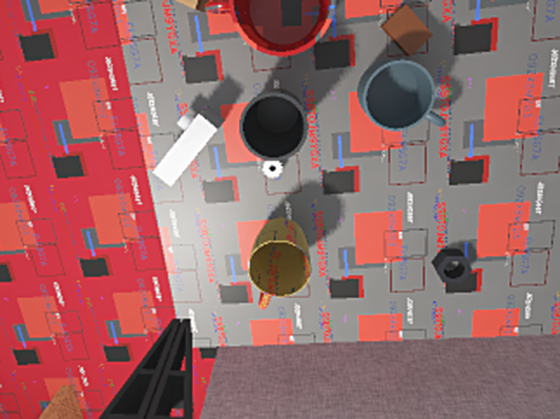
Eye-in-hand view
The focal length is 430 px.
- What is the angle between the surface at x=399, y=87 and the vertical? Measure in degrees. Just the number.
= 90
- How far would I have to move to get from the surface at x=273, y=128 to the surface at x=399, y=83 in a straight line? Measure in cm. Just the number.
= 15.1
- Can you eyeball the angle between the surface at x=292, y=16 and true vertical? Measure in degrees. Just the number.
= 90
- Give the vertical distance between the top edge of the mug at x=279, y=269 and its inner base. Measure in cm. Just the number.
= 7.8
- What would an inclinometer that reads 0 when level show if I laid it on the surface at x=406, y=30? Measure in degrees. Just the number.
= 0
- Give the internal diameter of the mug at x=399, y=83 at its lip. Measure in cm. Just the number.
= 6.5
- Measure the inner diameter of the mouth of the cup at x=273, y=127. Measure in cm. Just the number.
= 6.0
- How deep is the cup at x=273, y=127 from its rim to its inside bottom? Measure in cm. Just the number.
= 9.5
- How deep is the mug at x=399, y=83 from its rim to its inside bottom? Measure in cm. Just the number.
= 5.3
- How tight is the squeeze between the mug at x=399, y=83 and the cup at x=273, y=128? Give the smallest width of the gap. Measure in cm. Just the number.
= 6.0
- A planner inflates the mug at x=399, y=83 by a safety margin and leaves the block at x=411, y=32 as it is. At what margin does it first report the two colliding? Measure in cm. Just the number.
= 0.6
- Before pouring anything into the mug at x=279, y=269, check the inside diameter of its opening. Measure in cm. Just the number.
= 7.0
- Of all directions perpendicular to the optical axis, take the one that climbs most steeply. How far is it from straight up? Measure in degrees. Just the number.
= 69
